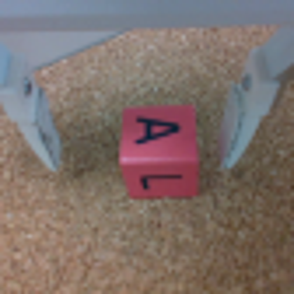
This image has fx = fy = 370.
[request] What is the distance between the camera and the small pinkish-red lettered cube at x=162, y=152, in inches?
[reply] Seen from the camera, the small pinkish-red lettered cube at x=162, y=152 lies at a depth of 6.6 in.
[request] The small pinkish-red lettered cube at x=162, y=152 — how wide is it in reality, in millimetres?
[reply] For the small pinkish-red lettered cube at x=162, y=152, the width is 35 mm.
